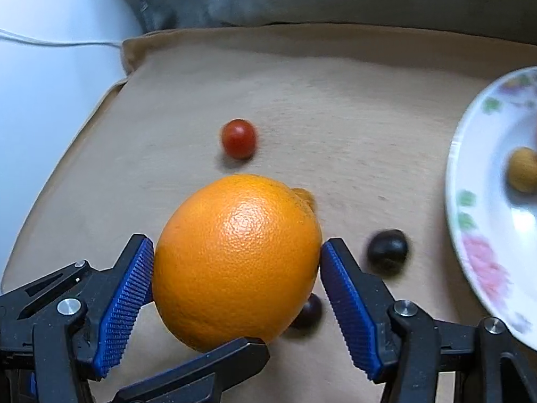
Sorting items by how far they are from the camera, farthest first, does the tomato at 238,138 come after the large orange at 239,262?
No.
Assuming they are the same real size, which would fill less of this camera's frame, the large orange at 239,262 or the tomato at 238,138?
The tomato.
